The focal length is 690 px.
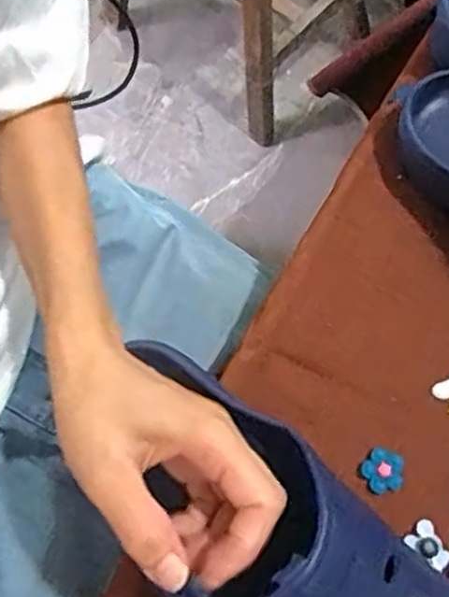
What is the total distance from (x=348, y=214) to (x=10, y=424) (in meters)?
0.278

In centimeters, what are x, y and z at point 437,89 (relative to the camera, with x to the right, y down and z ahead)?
(14.4, -14.2, 44.9)

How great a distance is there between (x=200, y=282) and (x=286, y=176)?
0.682m

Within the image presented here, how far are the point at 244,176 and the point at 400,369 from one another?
80.8cm

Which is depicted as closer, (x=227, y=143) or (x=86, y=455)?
(x=86, y=455)

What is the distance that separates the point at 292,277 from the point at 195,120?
2.728 feet

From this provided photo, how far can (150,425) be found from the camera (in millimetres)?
318

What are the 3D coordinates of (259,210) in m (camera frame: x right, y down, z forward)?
(0.062, -0.153, 1.181)

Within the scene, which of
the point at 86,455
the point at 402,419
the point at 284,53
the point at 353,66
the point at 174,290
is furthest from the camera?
the point at 284,53

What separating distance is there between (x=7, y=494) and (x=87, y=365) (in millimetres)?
238

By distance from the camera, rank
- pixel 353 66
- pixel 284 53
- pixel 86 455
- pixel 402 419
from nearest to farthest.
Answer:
pixel 86 455 < pixel 402 419 < pixel 353 66 < pixel 284 53

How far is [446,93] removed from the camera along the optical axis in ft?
1.464

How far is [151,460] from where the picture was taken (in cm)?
32.2

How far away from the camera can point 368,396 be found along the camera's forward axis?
0.433 meters

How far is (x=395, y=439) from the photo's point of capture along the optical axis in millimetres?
423

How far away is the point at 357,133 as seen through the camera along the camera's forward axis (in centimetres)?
116.9

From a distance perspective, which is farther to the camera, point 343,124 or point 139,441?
point 343,124

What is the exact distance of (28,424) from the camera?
518mm

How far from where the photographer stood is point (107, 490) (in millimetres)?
306

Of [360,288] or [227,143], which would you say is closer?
[360,288]

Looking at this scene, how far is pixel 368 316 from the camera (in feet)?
1.472

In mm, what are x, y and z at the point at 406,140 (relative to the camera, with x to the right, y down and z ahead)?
(121, -105, 446)

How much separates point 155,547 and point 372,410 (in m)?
0.177
